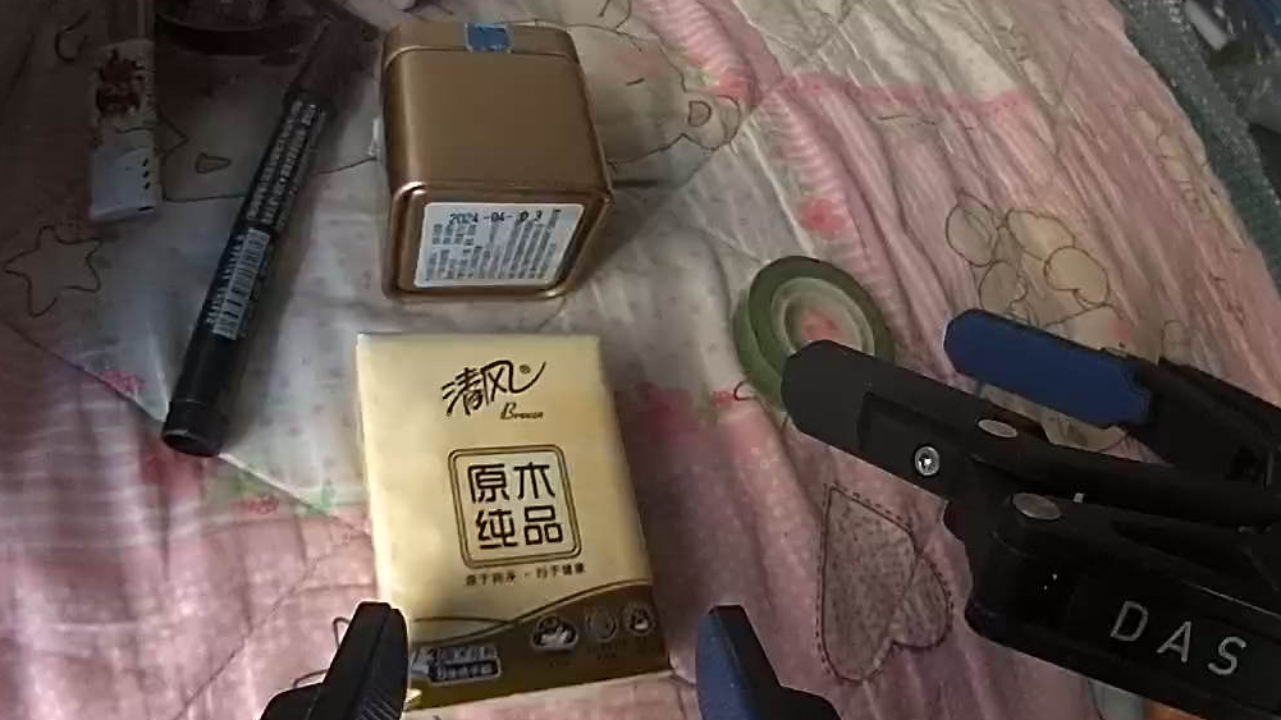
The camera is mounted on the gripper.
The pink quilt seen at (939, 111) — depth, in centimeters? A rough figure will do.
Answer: 29 centimeters or so.
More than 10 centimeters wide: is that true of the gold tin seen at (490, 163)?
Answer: no
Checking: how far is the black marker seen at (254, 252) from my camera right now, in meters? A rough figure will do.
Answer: Estimated at 0.17 meters.
